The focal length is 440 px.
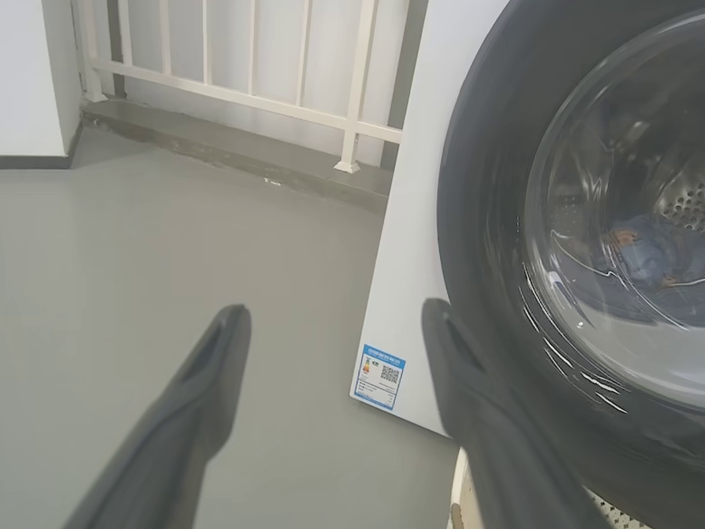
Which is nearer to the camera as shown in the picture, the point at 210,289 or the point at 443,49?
the point at 443,49

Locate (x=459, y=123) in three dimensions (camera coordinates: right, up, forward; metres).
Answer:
(0.110, 0.143, 0.450)

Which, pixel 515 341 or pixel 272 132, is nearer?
pixel 515 341

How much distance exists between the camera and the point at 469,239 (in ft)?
1.630

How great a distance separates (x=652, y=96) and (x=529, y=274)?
0.703 feet

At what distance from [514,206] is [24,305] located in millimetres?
889

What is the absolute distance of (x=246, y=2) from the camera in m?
1.355

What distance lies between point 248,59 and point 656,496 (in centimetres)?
150.4

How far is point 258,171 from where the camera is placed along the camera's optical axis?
1.516 meters

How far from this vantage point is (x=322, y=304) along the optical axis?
95.9 cm

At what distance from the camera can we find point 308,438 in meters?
0.663

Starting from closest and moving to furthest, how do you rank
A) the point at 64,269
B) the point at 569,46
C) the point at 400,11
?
the point at 569,46 < the point at 64,269 < the point at 400,11

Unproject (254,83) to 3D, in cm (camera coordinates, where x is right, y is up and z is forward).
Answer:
(-32.2, 60.1, 145.8)

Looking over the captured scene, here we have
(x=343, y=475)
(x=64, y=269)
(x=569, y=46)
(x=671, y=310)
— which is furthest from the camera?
(x=64, y=269)

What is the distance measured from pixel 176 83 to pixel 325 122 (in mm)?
572

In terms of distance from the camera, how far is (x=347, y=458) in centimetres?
64.3

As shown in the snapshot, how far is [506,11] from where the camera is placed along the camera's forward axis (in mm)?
394

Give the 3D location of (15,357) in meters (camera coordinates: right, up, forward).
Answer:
(-0.557, -0.154, 0.713)

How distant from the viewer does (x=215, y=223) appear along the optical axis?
3.988 feet

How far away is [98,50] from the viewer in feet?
5.338

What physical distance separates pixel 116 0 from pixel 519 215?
1.691m

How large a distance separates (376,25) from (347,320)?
2.968ft

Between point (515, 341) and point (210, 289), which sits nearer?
point (515, 341)
